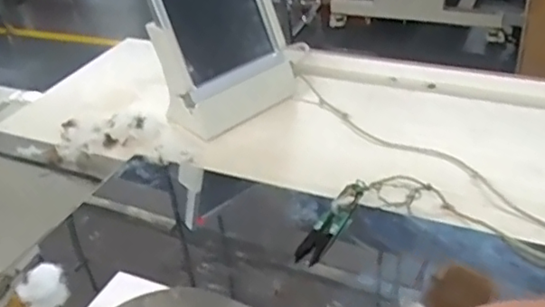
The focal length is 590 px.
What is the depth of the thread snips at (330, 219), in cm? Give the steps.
Edge pixels: (359, 181), (297, 263)
True span ≈ 9.5 cm
Apparent span = √((359 - 297)² + (263 - 181)²) = 103 px
Distance from the camera = focal length × true span / apparent span = 590 × 9.5 / 103 = 54.4 cm
